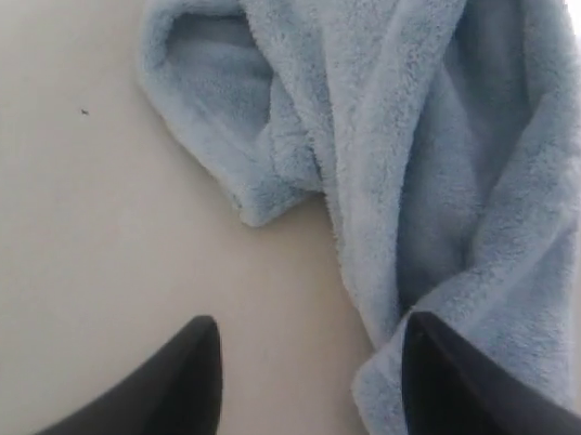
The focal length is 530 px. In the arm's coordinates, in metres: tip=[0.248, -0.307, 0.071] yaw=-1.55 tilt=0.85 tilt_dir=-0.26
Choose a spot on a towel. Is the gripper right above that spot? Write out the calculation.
Towel: at (428, 114)
Where the gripper would land: (244, 420)
Offset right in the image ≈ 0.053 m
Offset up in the image ≈ 0.107 m
Image right, in the arm's axes = (cos(yaw), sin(yaw)) = (cos(-1.55), sin(-1.55)) = (0.021, -1.000)
Image up, in the arm's axes = (-sin(yaw), cos(yaw)) = (1.000, 0.021)
Move = offset right × image right + offset up × image up = 0.053 × (0.021, -1.000) + 0.107 × (1.000, 0.021) = (0.108, -0.051) m
Target = tip + move = (0.248, -0.307) + (0.108, -0.051) = (0.356, -0.358) m
Distance to move = √(0.108² + (-0.051)²) = 0.119 m
Lined up (within 0.02 m)? 0.119 ≥ 0.02, so no
